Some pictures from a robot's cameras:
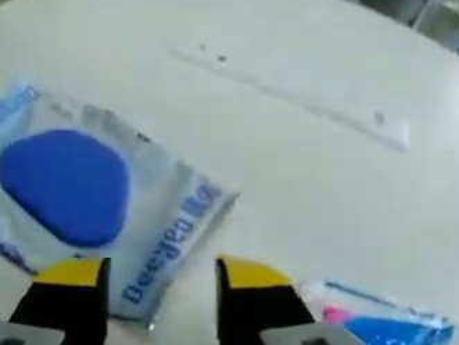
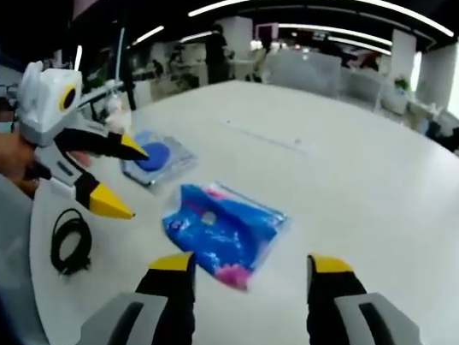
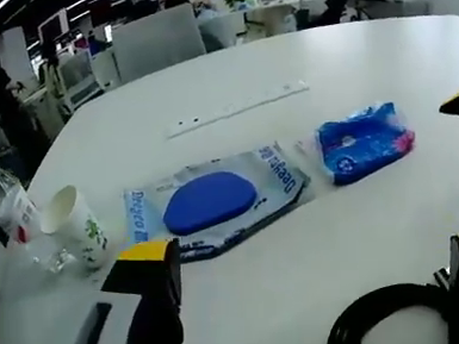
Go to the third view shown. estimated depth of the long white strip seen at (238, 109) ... 470 millimetres
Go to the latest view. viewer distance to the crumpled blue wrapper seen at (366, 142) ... 276 millimetres
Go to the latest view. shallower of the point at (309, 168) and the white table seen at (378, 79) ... the point at (309, 168)
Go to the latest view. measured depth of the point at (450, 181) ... 201 millimetres
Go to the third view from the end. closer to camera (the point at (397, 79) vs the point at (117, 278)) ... the point at (117, 278)
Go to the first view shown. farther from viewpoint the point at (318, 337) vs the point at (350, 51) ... the point at (350, 51)
